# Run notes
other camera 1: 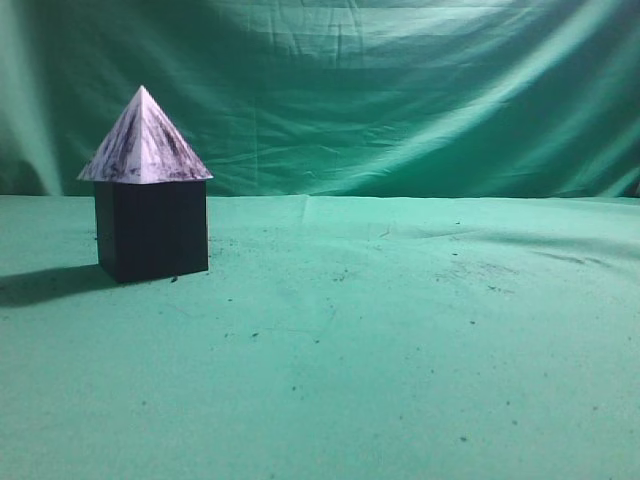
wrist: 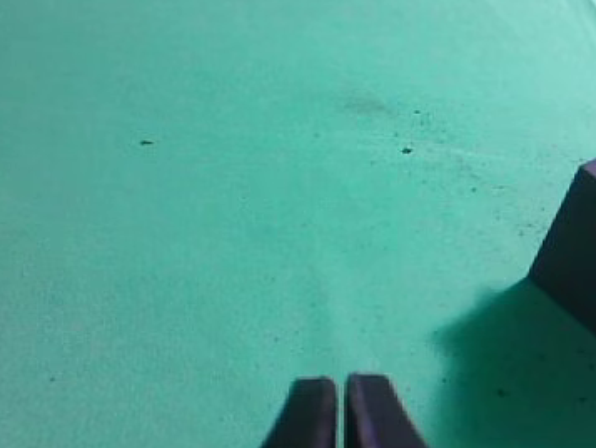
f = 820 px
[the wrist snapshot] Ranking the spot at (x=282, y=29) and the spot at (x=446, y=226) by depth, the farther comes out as the spot at (x=282, y=29).
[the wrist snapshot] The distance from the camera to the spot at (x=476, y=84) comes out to 0.470 m.
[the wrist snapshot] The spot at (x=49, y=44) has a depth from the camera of 0.425 m.
